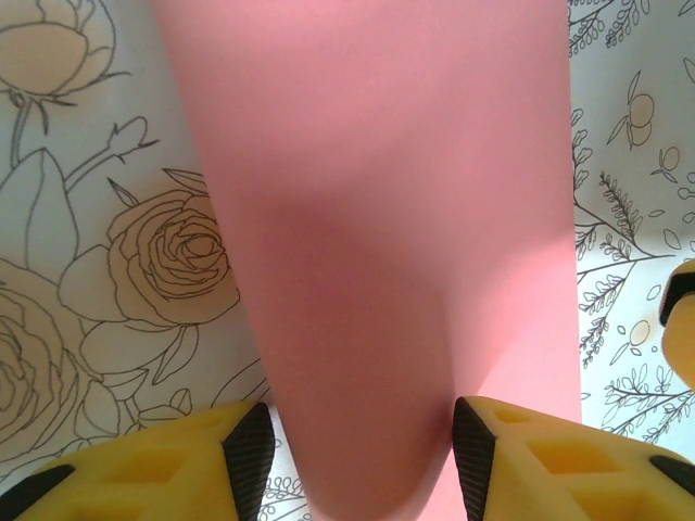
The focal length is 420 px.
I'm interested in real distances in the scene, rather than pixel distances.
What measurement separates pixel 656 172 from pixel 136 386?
0.144 meters

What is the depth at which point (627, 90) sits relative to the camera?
0.109 metres

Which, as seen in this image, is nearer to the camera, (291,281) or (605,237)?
(291,281)

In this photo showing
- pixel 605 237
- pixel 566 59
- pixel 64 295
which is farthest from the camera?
pixel 605 237

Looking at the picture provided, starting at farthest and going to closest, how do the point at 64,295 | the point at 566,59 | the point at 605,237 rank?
1. the point at 605,237
2. the point at 566,59
3. the point at 64,295

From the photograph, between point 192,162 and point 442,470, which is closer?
point 192,162

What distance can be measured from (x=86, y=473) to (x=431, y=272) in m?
0.071

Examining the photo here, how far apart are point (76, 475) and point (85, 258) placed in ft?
0.113

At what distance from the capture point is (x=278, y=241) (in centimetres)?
8.0

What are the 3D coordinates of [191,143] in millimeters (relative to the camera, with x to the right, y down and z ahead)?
(-28, -21, 75)

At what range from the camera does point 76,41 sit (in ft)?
0.214

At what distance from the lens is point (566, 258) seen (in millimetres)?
114

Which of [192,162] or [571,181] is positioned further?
[571,181]

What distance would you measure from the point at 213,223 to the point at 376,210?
32 mm

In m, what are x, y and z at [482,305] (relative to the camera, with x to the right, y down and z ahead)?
(0.032, 0.011, 0.103)

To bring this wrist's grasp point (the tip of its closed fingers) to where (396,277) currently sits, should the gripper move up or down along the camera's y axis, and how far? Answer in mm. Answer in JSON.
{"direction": "up", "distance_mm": 31}

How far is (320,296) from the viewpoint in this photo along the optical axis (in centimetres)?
8.5

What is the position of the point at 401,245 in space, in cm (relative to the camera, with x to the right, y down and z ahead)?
(1.1, -0.3, 8.9)

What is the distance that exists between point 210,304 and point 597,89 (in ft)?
0.348

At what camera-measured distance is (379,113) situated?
3.19 inches

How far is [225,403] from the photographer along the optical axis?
0.291ft

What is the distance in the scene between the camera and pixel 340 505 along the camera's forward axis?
0.100 meters

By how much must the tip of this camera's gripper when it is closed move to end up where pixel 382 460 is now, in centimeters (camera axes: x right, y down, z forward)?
(0.6, 1.2, 0.5)

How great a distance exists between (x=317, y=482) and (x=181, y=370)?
4.2 cm

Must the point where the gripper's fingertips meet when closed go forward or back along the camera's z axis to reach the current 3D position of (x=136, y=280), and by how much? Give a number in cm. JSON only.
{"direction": "back", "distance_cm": 1.7}

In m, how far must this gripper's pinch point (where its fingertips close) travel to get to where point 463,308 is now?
0.034

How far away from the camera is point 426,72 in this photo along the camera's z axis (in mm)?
83
